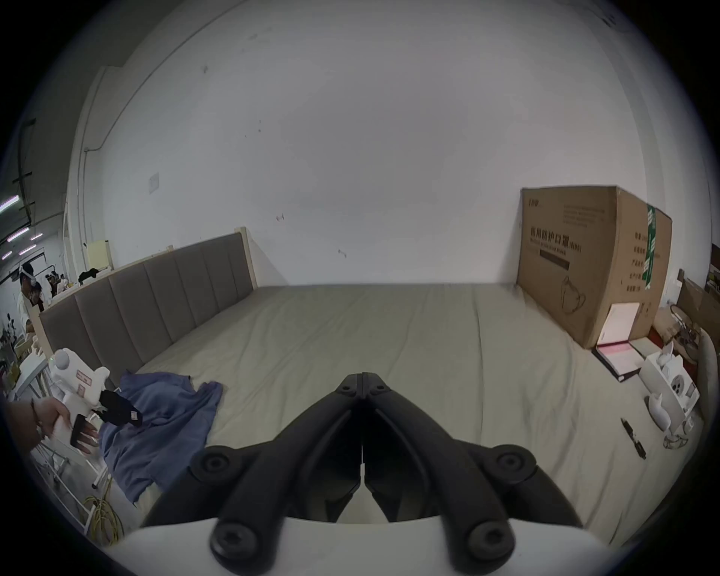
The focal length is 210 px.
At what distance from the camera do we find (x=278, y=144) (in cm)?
92.5

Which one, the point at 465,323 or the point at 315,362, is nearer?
the point at 315,362

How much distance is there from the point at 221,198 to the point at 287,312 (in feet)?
3.023

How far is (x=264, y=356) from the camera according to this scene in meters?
0.569

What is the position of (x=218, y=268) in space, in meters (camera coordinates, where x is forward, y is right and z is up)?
(0.919, -0.712, 0.099)

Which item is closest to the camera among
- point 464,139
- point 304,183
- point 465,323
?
point 465,323

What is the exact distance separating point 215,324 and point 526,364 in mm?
1113

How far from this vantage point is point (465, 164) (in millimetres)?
807

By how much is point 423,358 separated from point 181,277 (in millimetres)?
970

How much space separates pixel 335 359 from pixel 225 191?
1.235 meters

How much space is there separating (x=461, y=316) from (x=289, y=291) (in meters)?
0.843

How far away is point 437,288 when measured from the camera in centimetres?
95.1

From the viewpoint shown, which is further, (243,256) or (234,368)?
(243,256)

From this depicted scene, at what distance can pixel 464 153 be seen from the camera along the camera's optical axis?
78.6 centimetres

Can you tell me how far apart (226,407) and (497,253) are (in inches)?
48.10

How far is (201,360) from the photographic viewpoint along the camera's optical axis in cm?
53.8

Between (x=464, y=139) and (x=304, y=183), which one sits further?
(x=304, y=183)

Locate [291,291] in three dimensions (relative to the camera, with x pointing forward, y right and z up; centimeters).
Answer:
(108.2, -36.1, -1.9)

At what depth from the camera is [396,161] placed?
86.9 centimetres

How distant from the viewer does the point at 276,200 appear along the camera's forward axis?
104.3 cm

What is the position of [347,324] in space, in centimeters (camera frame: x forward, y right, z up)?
(71.7, -4.1, -12.3)

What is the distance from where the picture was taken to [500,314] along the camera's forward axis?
0.667 metres

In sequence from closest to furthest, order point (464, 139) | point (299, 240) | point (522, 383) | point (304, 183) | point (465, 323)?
1. point (522, 383)
2. point (465, 323)
3. point (464, 139)
4. point (304, 183)
5. point (299, 240)
